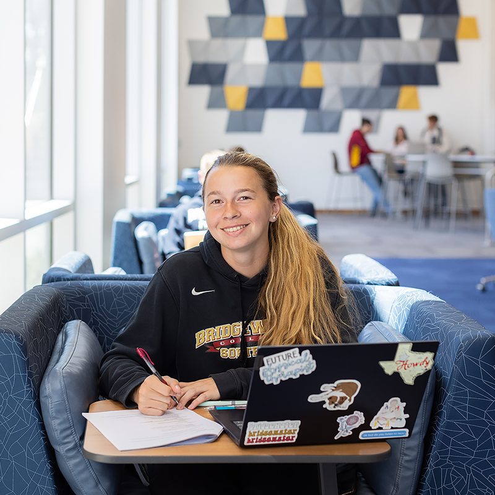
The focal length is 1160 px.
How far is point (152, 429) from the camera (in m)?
2.314
